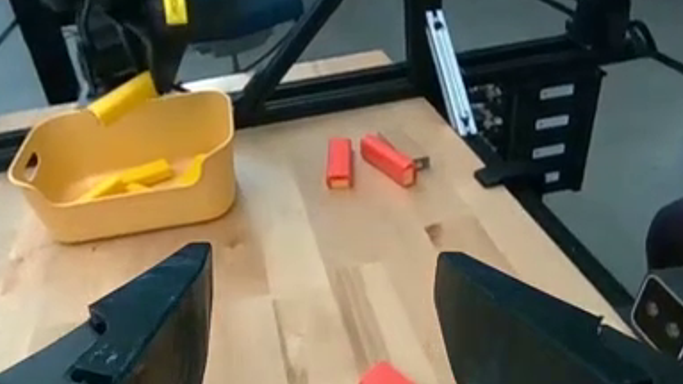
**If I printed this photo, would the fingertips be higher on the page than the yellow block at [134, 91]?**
No.

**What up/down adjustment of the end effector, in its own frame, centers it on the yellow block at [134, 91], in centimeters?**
Go 3.9 centimeters down.

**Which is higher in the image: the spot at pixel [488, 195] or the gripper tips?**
In the image, the spot at pixel [488, 195] appears higher than the gripper tips.

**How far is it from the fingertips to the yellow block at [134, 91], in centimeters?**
The gap is 39.7 centimeters.

